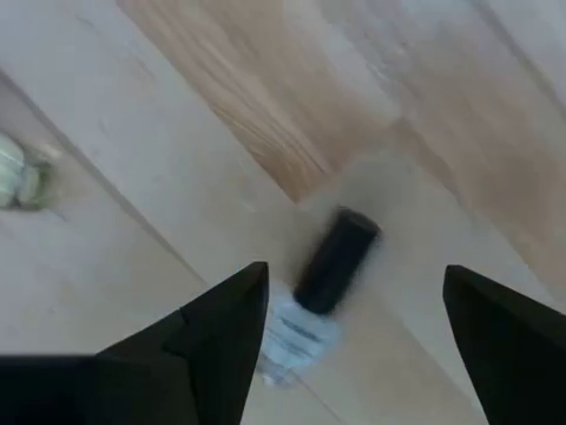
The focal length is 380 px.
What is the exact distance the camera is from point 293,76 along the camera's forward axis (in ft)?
0.398

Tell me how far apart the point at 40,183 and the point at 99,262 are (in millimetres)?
35

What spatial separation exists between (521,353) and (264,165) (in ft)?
0.302

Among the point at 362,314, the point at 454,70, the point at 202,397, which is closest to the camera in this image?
the point at 202,397

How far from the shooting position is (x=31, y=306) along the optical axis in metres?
0.168

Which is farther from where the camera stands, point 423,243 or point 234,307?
point 423,243

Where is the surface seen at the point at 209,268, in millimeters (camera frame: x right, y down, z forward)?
(-27, 21, 146)

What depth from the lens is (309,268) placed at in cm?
13.2

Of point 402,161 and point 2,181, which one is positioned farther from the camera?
point 2,181

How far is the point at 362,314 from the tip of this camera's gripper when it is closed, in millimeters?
37

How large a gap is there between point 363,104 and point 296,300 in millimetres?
70

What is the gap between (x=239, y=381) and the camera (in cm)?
8.2

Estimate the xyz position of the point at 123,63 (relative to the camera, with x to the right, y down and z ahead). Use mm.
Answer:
(-52, -49, 132)

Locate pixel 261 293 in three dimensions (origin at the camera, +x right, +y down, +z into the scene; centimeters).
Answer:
(-0.5, 2.0, 9.7)

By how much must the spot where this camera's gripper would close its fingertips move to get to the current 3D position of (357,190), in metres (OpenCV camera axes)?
(0.004, -0.026, 0.019)

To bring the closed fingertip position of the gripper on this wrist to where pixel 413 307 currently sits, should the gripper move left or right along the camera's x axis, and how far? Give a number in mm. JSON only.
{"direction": "right", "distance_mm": 26}

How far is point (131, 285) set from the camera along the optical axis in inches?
6.11

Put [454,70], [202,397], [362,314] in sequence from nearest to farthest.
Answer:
[202,397], [454,70], [362,314]

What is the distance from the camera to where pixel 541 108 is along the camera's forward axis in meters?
0.108

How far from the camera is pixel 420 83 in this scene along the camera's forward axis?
0.114 metres

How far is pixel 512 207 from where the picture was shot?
0.386ft

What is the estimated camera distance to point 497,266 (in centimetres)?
12.4

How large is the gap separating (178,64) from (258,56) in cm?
2.7

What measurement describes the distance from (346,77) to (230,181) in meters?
0.052

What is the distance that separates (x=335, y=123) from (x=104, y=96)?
0.261 ft

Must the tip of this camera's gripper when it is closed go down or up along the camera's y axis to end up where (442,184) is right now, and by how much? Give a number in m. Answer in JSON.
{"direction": "up", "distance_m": 0.028}

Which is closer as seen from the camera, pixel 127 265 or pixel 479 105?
pixel 479 105
